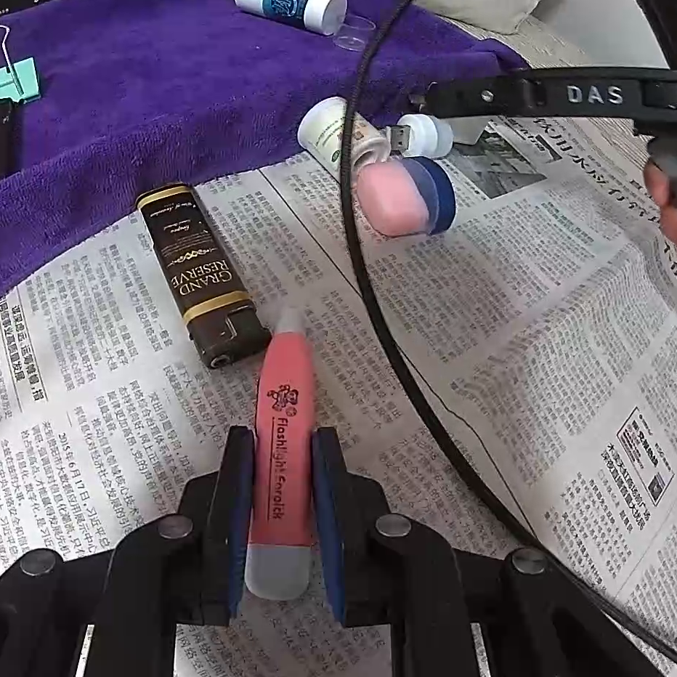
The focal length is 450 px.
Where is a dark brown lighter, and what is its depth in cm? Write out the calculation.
Pixel: (220, 316)
Endpoints: (170, 289), (230, 258)
Apparent size = √((230 - 170)² + (289 - 258)²) = 68 px
Physical size ≈ 2.3 cm
Depth = focal length · physical size / apparent size = 450 · 2.3 / 68 = 15.2 cm
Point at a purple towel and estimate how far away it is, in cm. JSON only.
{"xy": [163, 83], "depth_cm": 21.3}
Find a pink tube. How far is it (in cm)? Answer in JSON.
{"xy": [277, 555], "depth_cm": 10.1}
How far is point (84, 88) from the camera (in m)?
0.21
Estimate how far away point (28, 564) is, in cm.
6.3
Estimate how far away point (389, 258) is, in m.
0.17
